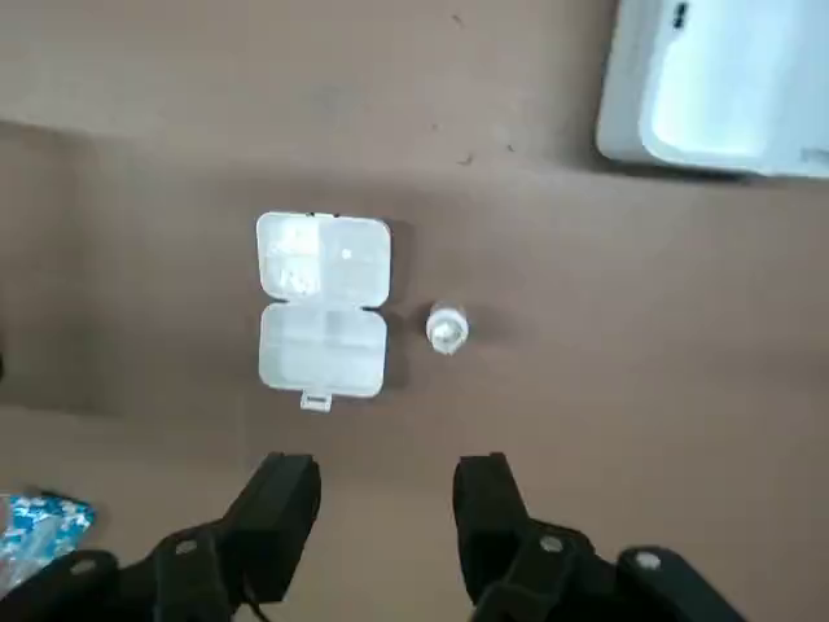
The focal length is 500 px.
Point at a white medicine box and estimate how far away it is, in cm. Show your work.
Location: (324, 262)
Opposite edges: (323, 214), (323, 411)
Span in the image = 411 - 214 = 197 px
True span ~ 16.5 cm
Distance from the camera = focal length * true span / span in the image = 500 * 16.5 / 197 = 41.9 cm
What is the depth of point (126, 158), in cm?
42.0
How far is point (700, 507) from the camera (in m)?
0.472
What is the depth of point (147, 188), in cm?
42.6
